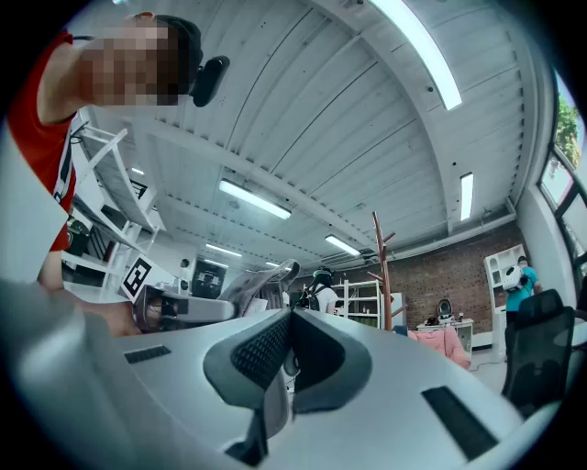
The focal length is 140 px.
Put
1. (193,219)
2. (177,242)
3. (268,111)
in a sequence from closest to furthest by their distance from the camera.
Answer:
(268,111) < (193,219) < (177,242)

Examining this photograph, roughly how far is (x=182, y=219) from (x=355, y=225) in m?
4.692

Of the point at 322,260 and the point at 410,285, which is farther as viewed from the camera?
the point at 322,260

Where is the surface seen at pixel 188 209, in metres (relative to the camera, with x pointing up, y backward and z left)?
(0.598, -2.955, 2.641)

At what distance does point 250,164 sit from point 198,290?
12.002ft

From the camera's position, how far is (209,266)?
3703 mm

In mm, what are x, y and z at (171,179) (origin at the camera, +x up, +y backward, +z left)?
(1098, -2153, 2490)

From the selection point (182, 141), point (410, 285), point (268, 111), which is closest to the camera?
point (268, 111)

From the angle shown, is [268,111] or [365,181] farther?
[365,181]

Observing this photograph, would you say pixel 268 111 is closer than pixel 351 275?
Yes

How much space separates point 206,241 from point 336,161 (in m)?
4.484

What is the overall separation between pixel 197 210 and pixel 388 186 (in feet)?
13.057

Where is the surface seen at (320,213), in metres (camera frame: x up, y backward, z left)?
(0.368, -2.475, -0.481)

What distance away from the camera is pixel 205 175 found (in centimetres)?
206.5

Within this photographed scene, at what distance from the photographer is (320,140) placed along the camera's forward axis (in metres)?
1.438

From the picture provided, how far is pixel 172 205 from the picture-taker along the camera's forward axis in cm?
283.6

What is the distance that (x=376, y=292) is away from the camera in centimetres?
317.7

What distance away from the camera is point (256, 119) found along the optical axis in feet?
4.176

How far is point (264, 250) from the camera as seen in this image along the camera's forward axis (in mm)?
4515

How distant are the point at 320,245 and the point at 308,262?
0.995 m

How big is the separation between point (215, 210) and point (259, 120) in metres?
2.372

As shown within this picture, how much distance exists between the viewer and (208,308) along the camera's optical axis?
0.454 feet

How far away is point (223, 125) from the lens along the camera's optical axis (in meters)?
1.324
